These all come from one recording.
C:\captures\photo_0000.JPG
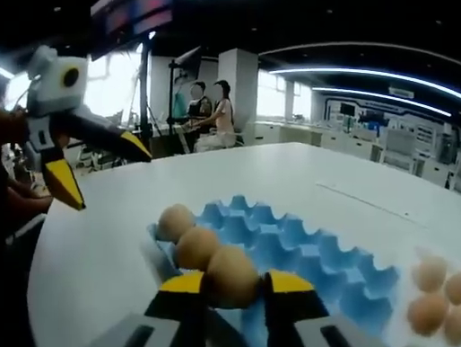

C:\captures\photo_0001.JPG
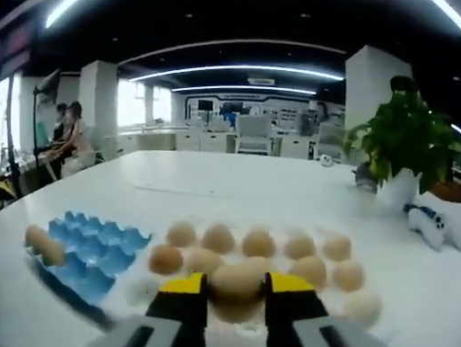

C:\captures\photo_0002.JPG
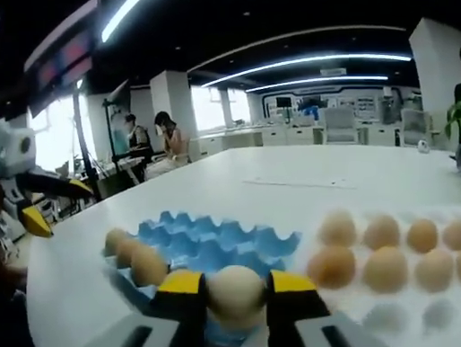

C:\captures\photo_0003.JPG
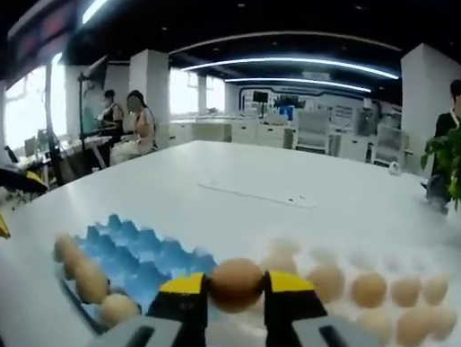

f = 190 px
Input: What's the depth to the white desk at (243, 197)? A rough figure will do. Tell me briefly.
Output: The depth of the white desk at (243, 197) is 0.42 m.
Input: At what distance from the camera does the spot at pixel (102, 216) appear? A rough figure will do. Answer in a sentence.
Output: In this image, the depth of the spot at pixel (102, 216) is roughly 0.32 m.
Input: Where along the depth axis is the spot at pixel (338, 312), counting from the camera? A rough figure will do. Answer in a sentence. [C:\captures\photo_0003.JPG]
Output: The camera sees the spot at pixel (338, 312) at a depth of 0.11 m.
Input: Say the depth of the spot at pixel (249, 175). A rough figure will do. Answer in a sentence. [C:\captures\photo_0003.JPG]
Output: The spot at pixel (249, 175) appears at a camera distance of 0.55 m.
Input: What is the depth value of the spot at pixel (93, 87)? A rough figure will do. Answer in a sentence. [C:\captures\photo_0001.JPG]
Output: The spot at pixel (93, 87) lies at roughly 2.93 m from the camera.
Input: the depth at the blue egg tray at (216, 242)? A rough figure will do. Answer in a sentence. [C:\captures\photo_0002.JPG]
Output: The z-distance from the camera to the blue egg tray at (216, 242) is 0.20 m.
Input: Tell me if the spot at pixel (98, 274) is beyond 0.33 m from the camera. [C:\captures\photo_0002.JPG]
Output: No.
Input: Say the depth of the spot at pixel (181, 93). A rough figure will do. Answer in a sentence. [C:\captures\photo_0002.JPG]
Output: From where the picture was taken, the spot at pixel (181, 93) is about 4.14 m away.
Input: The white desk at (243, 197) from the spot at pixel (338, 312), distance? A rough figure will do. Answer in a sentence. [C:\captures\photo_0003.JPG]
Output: The direct distance between the white desk at (243, 197) and the spot at pixel (338, 312) works out to 0.32 m.
